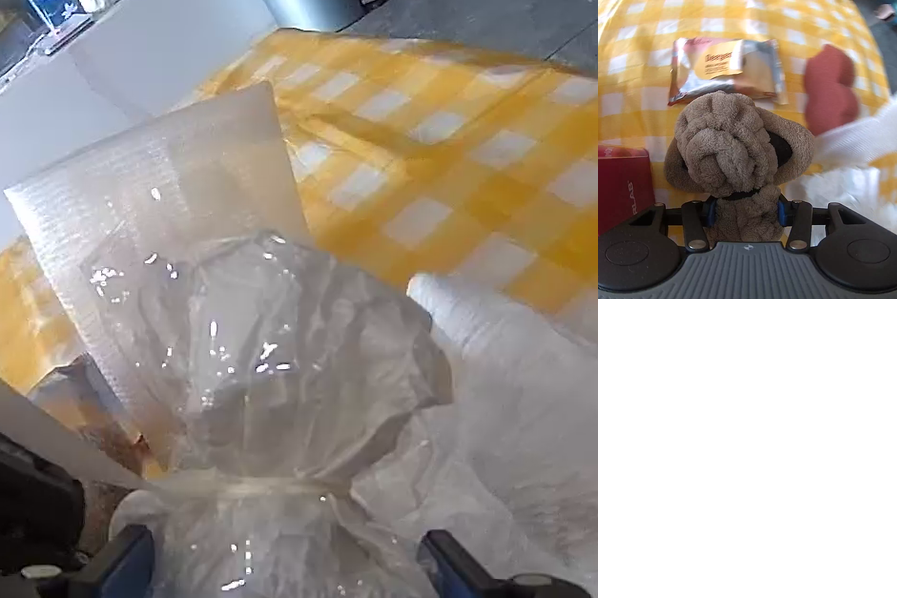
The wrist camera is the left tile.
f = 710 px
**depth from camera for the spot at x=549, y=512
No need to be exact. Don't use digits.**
seven inches

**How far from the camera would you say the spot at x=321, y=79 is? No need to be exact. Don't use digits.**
twenty inches

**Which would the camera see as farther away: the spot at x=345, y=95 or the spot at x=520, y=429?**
the spot at x=345, y=95

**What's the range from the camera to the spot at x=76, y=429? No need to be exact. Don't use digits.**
thirteen inches

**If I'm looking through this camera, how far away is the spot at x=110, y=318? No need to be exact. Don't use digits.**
eight inches

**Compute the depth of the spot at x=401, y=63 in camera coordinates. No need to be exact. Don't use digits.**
eighteen inches

